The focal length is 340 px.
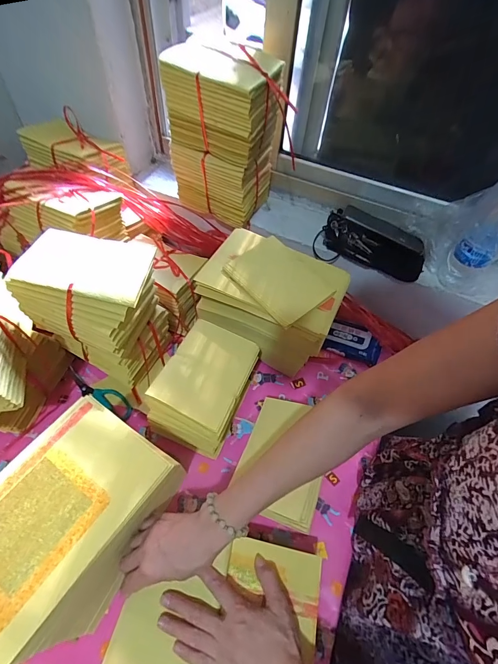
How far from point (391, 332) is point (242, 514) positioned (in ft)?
1.615

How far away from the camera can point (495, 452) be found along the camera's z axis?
24.3 centimetres

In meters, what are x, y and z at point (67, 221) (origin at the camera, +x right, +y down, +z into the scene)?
(-0.310, -0.188, 0.584)

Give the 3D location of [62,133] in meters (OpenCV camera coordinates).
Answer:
(-0.393, -0.418, 0.720)

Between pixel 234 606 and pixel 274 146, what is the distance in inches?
29.58

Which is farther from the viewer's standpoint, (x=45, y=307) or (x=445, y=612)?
(x=45, y=307)

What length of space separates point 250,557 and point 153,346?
0.366m

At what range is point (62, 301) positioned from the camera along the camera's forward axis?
46.4cm

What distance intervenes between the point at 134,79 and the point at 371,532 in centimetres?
94.8

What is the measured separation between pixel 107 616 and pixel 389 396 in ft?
1.559

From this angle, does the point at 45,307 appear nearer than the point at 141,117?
Yes

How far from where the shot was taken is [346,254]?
26.53 inches

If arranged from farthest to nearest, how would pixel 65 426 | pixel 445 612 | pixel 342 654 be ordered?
pixel 342 654, pixel 65 426, pixel 445 612

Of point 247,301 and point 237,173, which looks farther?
point 237,173

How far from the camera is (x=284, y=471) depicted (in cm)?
37.7

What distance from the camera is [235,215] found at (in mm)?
711

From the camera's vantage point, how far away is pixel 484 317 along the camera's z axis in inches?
10.40

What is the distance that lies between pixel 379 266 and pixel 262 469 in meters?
0.456

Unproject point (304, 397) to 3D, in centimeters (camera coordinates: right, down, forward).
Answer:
(10.6, 12.5, 65.6)

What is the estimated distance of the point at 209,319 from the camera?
26.07 inches

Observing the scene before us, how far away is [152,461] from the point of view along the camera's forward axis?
41.9 cm

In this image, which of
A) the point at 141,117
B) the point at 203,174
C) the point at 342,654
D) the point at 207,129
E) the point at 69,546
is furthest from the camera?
the point at 141,117

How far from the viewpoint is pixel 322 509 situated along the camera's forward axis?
546mm
